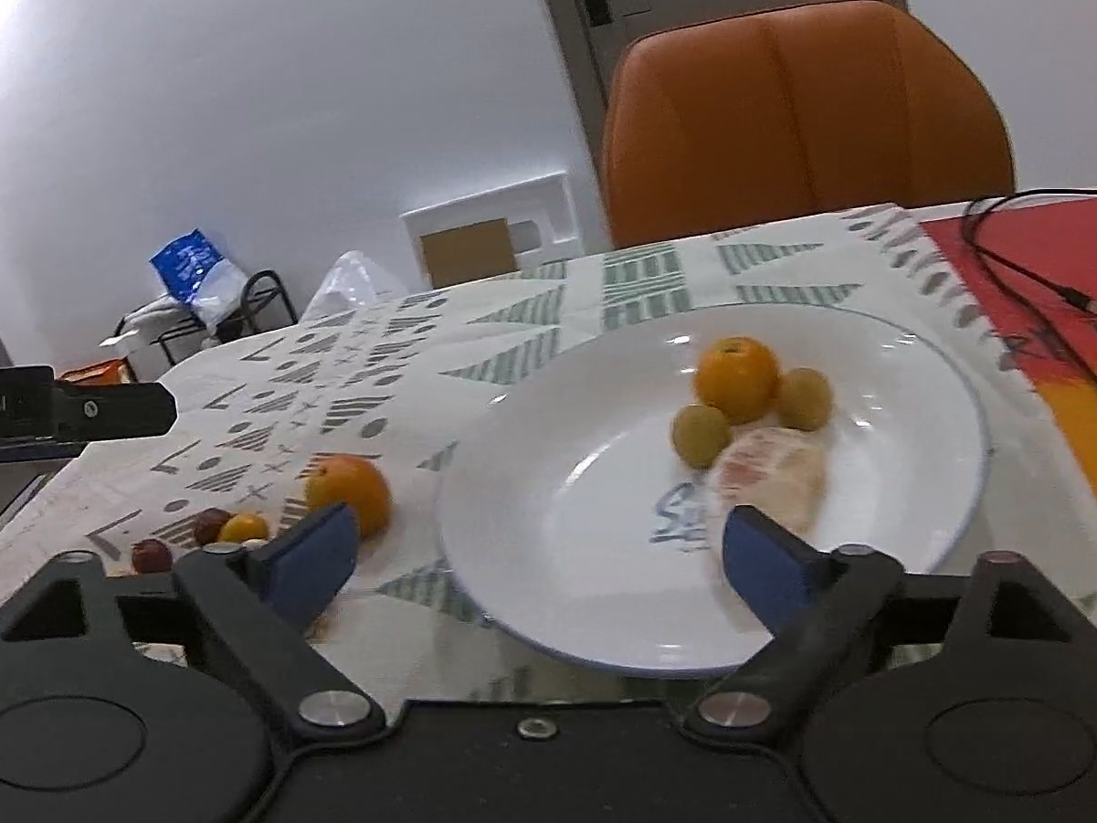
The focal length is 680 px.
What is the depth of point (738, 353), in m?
0.284
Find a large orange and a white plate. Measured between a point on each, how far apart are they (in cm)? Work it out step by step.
Large orange: pixel (737, 370), depth ~ 28.1 cm
White plate: pixel (570, 514), depth ~ 27.3 cm
Offset in the image plane ~ 9.2 cm
Depth offset = 28.1 - 27.3 = 0.8 cm
Straight-line distance = sqrt(offset in the image plane**2 + depth offset**2) = sqrt(9.2**2 + 0.8**2) = 9.2 cm
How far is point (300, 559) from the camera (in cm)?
10.5
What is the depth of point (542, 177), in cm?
170.8
